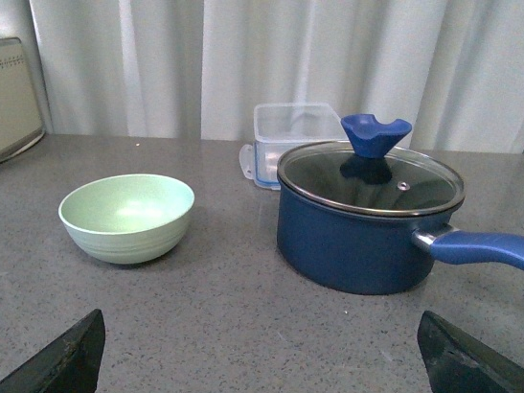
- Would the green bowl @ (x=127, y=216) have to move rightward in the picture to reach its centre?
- Yes.
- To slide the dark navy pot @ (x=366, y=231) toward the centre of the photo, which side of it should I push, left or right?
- Right.
